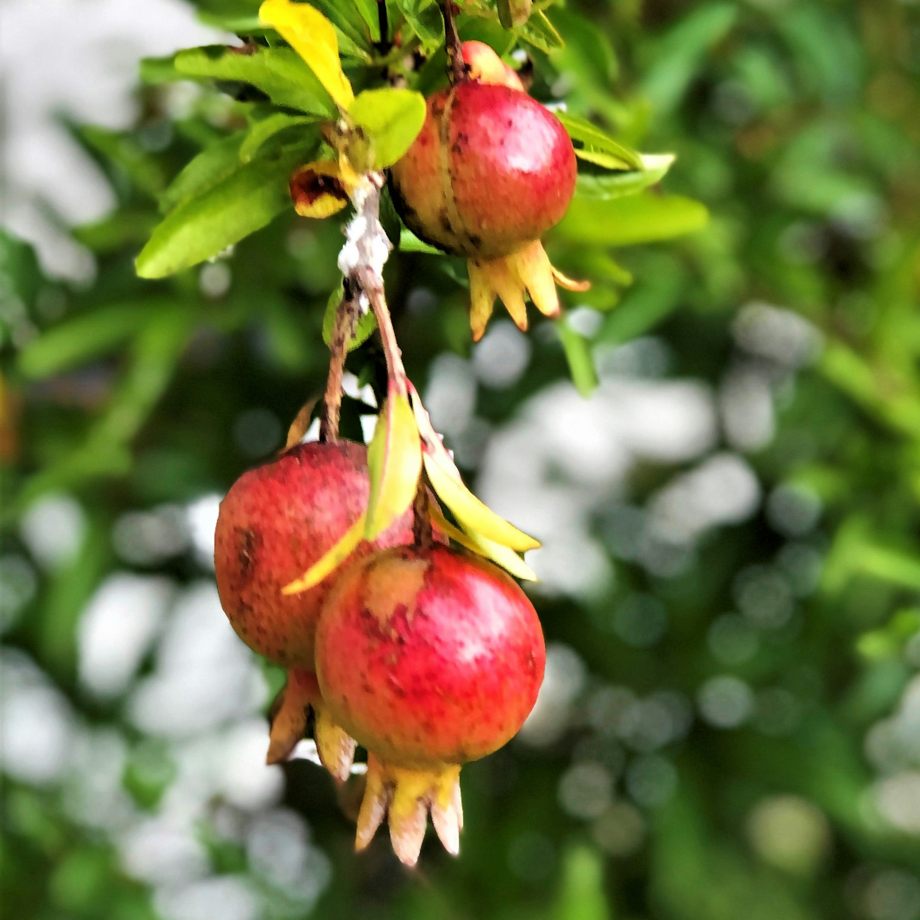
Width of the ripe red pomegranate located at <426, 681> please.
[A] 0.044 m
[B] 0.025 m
A

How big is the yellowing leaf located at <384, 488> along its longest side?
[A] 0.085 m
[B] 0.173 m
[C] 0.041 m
C

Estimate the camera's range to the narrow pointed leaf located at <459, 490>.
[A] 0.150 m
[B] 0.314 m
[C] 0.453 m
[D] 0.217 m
C

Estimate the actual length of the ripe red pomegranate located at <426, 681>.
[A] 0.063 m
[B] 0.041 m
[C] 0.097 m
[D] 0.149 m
A

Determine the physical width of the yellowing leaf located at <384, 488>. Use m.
0.010 m.

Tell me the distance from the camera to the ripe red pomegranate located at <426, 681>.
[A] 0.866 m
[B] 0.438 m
B

